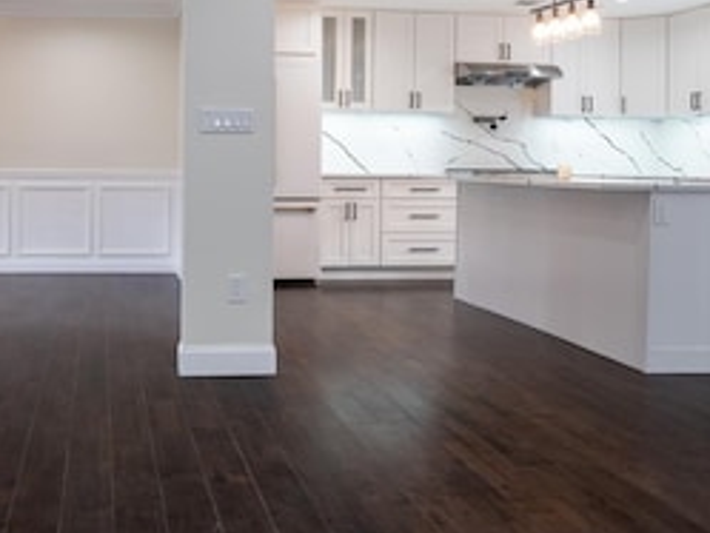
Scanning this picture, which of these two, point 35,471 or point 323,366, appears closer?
point 35,471

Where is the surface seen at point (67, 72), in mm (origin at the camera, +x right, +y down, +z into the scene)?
(-2840, -1912, 7003)

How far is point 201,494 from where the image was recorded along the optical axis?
2693mm

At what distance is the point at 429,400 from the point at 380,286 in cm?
324

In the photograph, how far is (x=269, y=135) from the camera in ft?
13.0

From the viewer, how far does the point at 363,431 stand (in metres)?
3.44

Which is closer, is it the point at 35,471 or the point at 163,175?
the point at 35,471

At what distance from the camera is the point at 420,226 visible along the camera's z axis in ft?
24.9

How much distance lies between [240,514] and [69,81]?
18.7ft

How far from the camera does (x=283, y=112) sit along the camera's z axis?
674 cm

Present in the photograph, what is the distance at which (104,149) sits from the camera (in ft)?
23.7

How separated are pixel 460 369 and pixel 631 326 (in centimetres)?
99

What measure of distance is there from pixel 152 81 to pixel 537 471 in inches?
216

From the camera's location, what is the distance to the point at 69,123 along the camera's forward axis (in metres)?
7.09

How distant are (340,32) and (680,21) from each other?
3.17 meters

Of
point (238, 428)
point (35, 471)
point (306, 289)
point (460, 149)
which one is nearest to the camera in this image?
point (35, 471)

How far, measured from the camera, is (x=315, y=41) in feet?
22.4

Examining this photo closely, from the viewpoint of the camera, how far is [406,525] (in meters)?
2.64

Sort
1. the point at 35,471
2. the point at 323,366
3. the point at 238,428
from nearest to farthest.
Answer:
the point at 35,471 < the point at 238,428 < the point at 323,366

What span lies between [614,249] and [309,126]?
2.91 meters

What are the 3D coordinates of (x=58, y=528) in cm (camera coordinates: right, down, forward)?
(-93, 81, 235)

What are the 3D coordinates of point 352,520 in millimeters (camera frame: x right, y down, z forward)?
(-45, 793, 2633)

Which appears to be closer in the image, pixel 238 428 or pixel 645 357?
pixel 238 428
